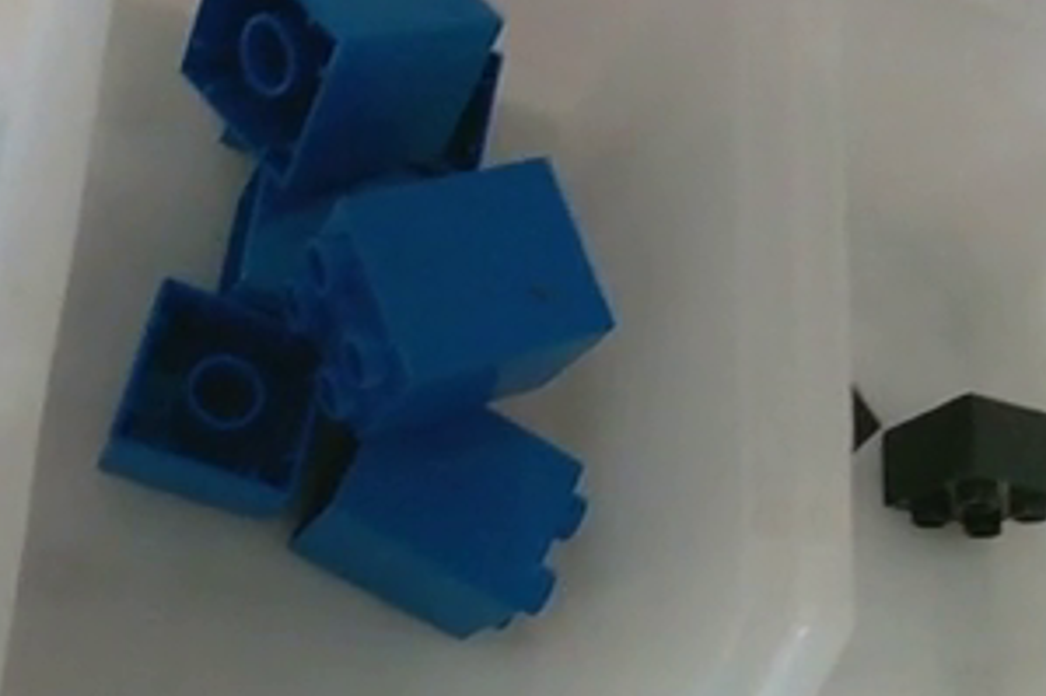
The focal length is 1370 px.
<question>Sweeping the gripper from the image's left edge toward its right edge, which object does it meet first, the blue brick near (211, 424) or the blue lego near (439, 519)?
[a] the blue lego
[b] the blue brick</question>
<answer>b</answer>
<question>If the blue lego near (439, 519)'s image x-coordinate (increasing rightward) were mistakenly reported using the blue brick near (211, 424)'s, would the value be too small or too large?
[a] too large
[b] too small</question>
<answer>b</answer>
